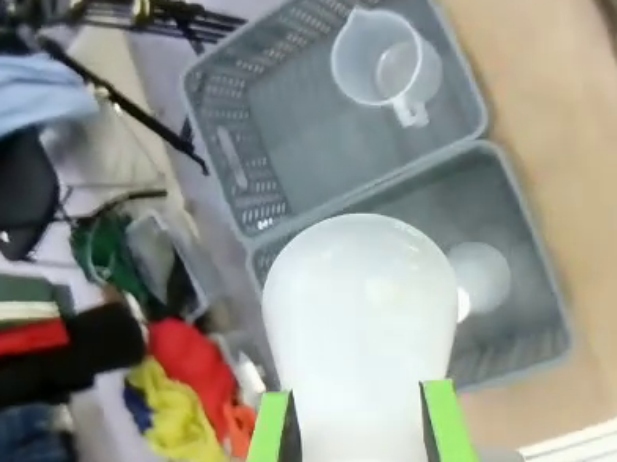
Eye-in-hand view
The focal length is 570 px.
distance camera pixel (10,150)
Answer in millimeters. Tell me briefly.
I'd estimate 1796 mm.
What's the distance from my viewpoint to the upright white conical flask near (362,304)? Answer in millimeters. Tell me briefly.
About 182 mm.
What is the distance between the camera and pixel (543,137)? Answer in millimeters. Tell me briefly.
That's 598 mm.
Work out how far pixel (345,170) is from the camera's viewpoint. Answer in millimeters. Tell me briefly.
It's about 708 mm away.
I'd like the distance from the camera to pixel (41,123). Answer in millimeters. Tell me briefly.
Estimated at 1813 mm.
